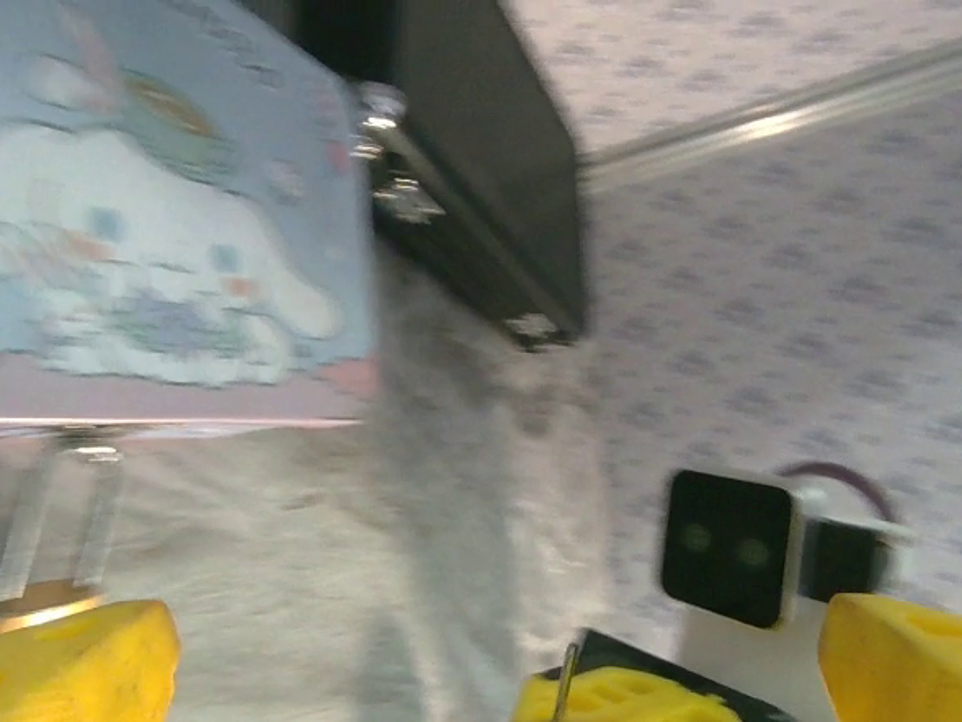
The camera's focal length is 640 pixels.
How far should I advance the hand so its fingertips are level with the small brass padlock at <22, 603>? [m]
0.058 meters
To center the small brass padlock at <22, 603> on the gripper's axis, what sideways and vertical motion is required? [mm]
126 millimeters to the left, then 52 millimeters down
